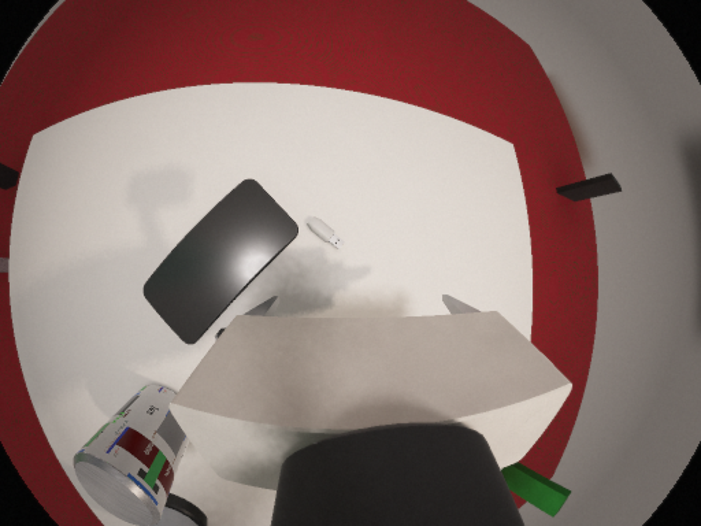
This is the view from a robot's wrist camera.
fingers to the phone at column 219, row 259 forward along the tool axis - 32 mm
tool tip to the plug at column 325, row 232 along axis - 62 mm
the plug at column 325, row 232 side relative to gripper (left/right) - Left
